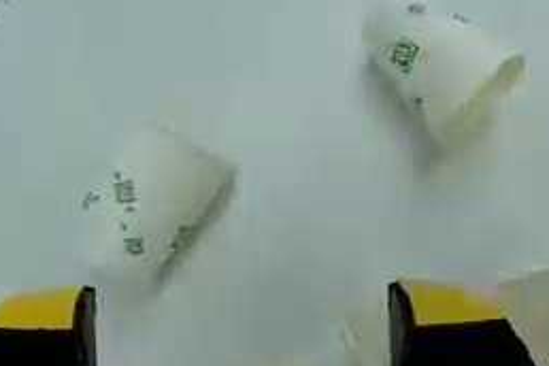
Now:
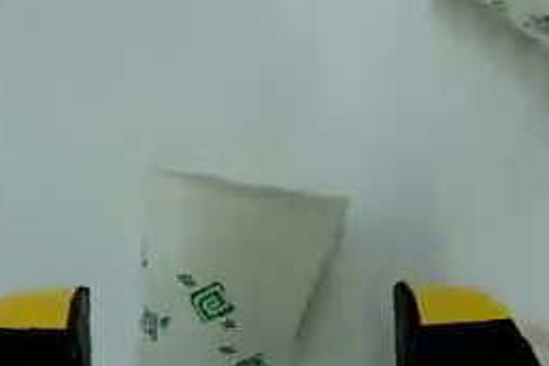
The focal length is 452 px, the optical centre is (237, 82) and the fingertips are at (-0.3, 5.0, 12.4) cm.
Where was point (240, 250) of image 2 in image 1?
[153, 168]
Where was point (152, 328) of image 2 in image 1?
[87, 202]
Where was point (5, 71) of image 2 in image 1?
[55, 29]
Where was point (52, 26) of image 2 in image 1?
[98, 8]
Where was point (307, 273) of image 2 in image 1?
[191, 200]
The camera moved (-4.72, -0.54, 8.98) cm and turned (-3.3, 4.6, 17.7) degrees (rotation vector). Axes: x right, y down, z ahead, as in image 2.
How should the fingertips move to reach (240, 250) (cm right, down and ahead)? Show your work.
Match in image 1: (153, 168)
Lens distortion: small
Without the rotation = (153, 168) rotated by (3.3, -4.6, -17.7) degrees = (143, 170)
Parallax in x = 143 − 240 = -97 px
Pixels from centre = 143 − 237 = -94 px
Depth = (focal length × move right − pixels from centre × move ahead) / parallax = (452 × (-4.72) − (-94) × 8.98) / (-97) = (-2133.44 − (-844.12)) / (-97) = -1289.32 / (-97) = 13.3 cm
Right of the camera ≈ 0.1 cm
Down from the camera ≈ 5.2 cm
Offset = (right, down, depth) − fingertips = (0.1, 5.2, 13.3) − (-0.3, 5.0, 12.4) = (0.4, 0.2, 0.9) cm
Is that point where the fingertips would close? maybe
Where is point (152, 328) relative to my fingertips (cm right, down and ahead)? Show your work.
Match in image 1: (87, 202)
Lens distortion: too large to triangulate
Estimated depth ≈ 13.4 cm
Right of the camera ≈ -2.9 cm
Down from the camera ≈ 8.3 cm
Offset = (right, down, depth) − fingertips = (-2.9, 8.3, 13.4) − (-0.3, 5.0, 12.4) = (-2.6, 3.3, 1.0) cm
Is that point where the fingertips would close? no
